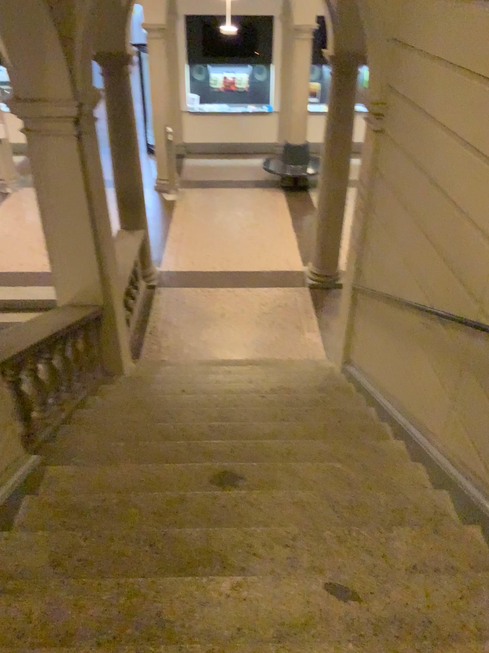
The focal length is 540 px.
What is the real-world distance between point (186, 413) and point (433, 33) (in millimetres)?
3016

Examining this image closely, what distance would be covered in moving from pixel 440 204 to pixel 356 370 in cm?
225

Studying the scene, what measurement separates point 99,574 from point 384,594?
1.12 m

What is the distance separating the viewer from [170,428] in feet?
12.7

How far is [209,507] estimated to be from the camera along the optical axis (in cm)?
268

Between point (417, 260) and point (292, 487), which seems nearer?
point (292, 487)

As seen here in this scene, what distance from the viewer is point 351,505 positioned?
8.92 feet

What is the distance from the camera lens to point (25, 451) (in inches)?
115

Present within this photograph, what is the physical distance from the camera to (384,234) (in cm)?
402

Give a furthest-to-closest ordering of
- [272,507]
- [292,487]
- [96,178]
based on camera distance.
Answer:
[96,178] > [292,487] > [272,507]

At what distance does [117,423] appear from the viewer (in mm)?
3988

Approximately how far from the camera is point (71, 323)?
13.2ft

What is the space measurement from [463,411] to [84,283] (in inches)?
132

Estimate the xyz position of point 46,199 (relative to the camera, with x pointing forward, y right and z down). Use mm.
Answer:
(4383, -1598, -973)

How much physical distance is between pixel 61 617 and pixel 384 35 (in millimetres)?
4086

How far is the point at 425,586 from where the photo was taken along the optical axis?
2.11 metres

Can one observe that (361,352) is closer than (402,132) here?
No

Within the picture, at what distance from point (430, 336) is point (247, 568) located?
1674mm

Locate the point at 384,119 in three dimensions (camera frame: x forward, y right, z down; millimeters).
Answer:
(4012, 1045, -1475)

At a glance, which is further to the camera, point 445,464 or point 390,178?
point 390,178

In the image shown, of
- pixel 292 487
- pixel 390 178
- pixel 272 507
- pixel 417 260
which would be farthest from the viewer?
pixel 390 178

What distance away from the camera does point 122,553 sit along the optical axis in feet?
7.57

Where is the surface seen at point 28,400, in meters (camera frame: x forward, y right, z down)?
(3.33, -1.32, 0.50)
